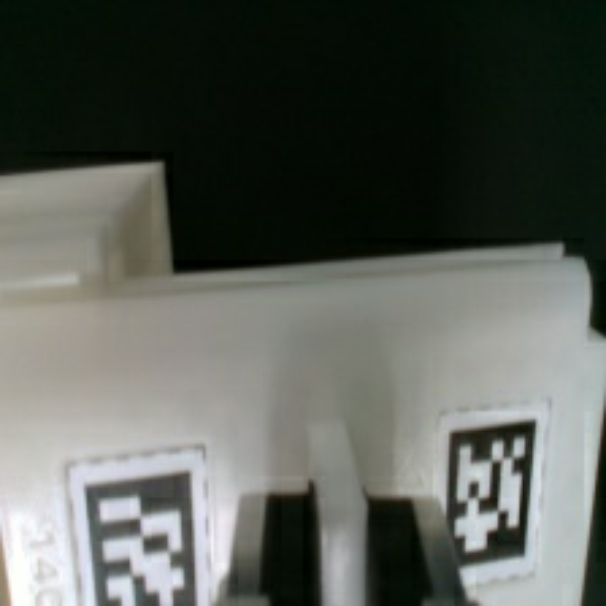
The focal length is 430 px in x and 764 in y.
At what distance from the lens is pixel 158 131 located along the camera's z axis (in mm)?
126

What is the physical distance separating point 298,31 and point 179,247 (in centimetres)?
5.1

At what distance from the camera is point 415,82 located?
0.132m

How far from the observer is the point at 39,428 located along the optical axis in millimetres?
75

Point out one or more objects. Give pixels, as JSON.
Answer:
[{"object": "white panel", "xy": [325, 366]}]

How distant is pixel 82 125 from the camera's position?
0.123 meters

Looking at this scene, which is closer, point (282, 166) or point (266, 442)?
point (266, 442)

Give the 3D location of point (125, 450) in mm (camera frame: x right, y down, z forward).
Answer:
(-33, 15, 77)

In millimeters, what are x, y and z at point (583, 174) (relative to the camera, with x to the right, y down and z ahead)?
(92, -23, 143)

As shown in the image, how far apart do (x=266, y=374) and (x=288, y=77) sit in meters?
0.067

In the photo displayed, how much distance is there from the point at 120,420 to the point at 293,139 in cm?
7.3

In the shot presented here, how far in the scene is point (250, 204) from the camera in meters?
0.132

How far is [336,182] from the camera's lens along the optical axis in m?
0.135

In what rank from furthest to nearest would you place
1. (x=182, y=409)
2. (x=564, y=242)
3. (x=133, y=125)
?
(x=564, y=242), (x=133, y=125), (x=182, y=409)

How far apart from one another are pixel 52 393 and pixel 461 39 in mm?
121

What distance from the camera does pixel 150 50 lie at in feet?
0.400

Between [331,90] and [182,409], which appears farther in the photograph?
[331,90]

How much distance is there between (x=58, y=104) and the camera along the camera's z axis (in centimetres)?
12.1
